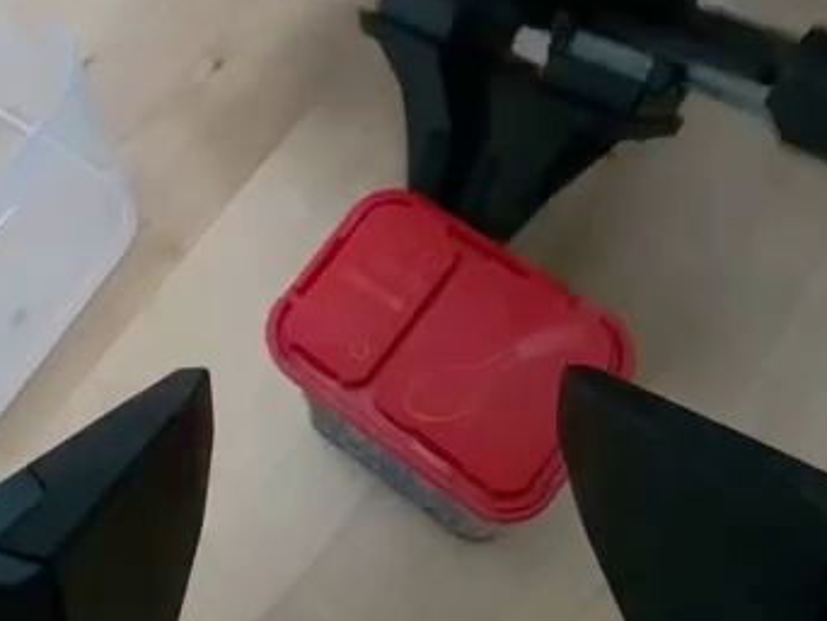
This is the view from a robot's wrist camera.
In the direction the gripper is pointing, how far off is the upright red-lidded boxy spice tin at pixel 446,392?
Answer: 0.034 m
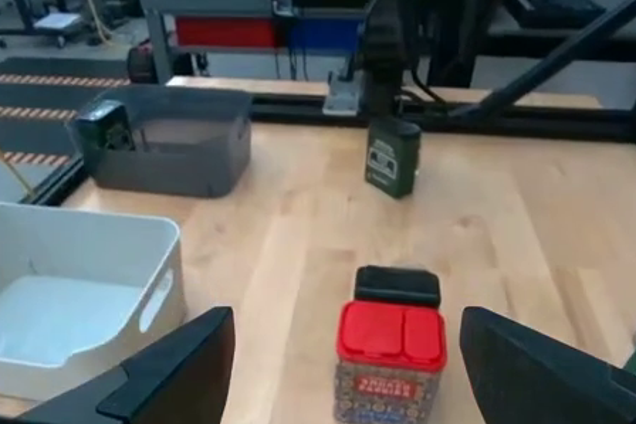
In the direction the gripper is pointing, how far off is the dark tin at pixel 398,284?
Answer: 0.188 m
